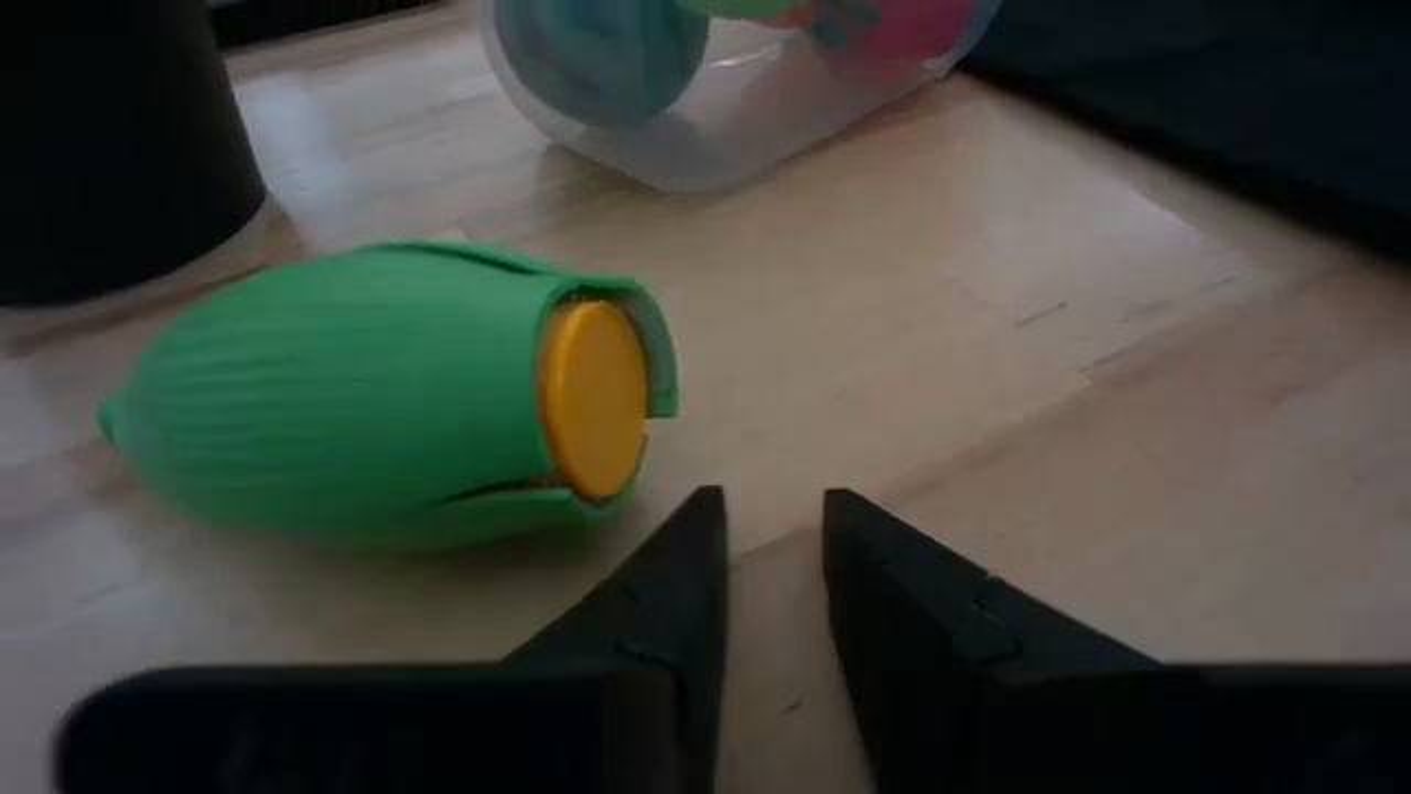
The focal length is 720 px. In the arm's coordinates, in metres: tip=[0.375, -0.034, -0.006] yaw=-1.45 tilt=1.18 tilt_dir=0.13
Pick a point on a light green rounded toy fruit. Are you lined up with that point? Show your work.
Light green rounded toy fruit: at (331, 415)
Spot straight below the gripper: (775, 537)
Error right in the image ≈ -0.061 m
Error up in the image ≈ 0.001 m
Image right, in the arm's axes = (cos(yaw), sin(yaw)) = (cos(-1.45), sin(-1.45)) = (0.121, -0.993)
Image up, in the arm's axes = (-sin(yaw), cos(yaw)) = (0.993, 0.121)
Move = error right * image right + error up * image up = -0.061 * (0.121, -0.993) + 0.001 * (0.993, 0.121) = (-0.006, 0.061) m
Target = tip + move = (0.375, -0.034) + (-0.006, 0.061) = (0.369, 0.027) m
Distance to move = sqrt((-0.006)^2 + 0.061^2) = 0.061 m
Lined up (within 0.02 m)? 0.061 >= 0.02, so no
